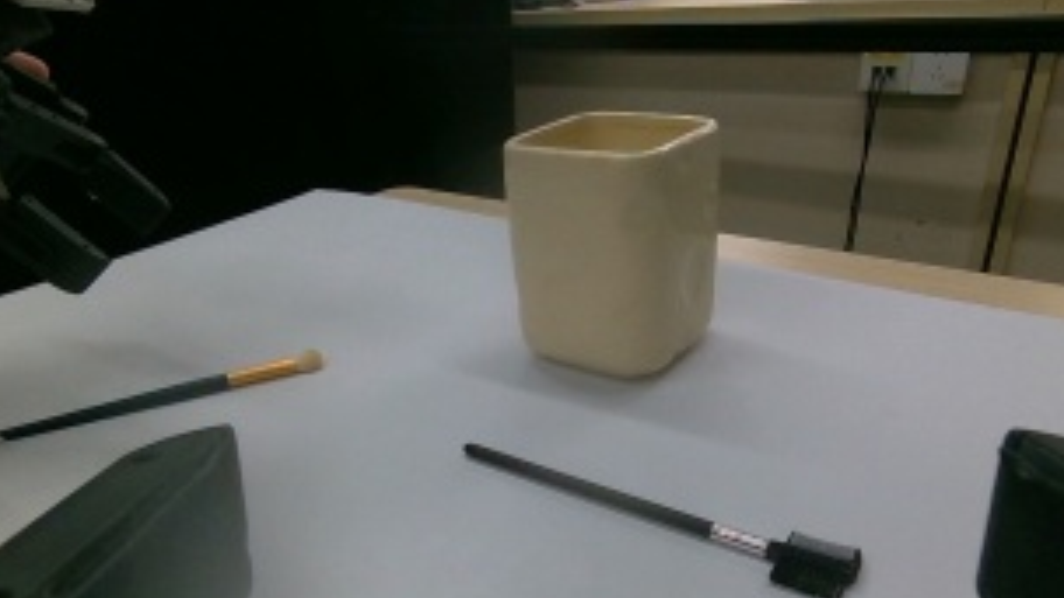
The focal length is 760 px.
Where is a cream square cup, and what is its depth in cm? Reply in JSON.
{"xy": [610, 173], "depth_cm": 31.4}
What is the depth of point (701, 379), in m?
0.366
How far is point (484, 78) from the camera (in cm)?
140.8
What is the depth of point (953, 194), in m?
1.371
